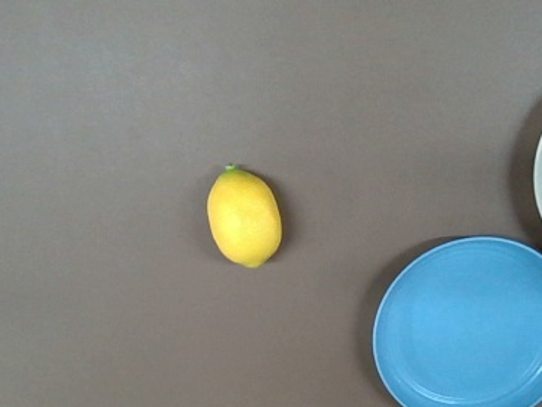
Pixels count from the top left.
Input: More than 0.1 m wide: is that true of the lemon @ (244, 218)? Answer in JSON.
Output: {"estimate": false}
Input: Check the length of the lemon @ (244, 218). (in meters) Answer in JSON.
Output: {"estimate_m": 0.09}
